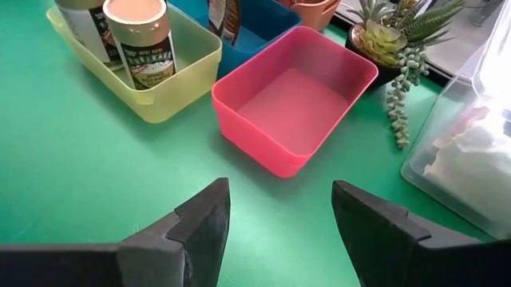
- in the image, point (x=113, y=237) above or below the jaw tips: Below.
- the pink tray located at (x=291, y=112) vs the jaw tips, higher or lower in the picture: Higher.
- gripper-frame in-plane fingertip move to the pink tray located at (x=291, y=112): Right: 1.3 inches and down: 1.1 inches.
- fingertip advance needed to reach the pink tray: 9.8 inches.
